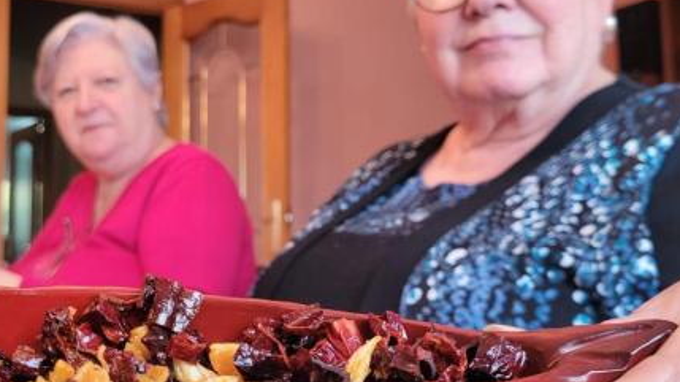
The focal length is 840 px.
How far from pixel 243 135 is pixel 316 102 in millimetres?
516

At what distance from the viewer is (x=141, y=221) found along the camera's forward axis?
1388mm

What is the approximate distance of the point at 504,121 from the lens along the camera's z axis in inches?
34.7

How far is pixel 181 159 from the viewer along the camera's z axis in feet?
4.78

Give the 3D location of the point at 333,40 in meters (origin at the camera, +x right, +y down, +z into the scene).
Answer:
(-0.03, -0.71, 3.96)

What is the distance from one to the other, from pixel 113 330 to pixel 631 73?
11.6 ft

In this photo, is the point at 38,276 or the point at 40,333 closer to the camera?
the point at 40,333

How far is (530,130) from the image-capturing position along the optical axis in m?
0.87

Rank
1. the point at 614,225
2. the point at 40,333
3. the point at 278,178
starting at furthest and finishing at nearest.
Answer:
1. the point at 278,178
2. the point at 614,225
3. the point at 40,333

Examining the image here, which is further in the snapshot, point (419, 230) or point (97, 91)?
point (97, 91)

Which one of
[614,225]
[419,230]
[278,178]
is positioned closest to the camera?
[614,225]

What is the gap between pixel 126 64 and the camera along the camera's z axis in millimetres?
1646

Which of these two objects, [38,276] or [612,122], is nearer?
[612,122]

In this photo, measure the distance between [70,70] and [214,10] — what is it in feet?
5.86

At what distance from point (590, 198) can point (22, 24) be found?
15.0ft

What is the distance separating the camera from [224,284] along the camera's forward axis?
1.36m

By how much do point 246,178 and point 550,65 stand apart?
2.71 metres

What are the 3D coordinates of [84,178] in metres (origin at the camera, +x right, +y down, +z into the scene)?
(-0.55, -0.03, 1.77)

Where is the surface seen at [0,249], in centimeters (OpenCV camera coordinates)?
(-132, 23, 320)

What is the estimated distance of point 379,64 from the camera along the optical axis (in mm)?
4107

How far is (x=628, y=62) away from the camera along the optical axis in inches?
144

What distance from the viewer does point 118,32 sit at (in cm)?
164

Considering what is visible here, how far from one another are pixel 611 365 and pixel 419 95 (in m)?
3.93
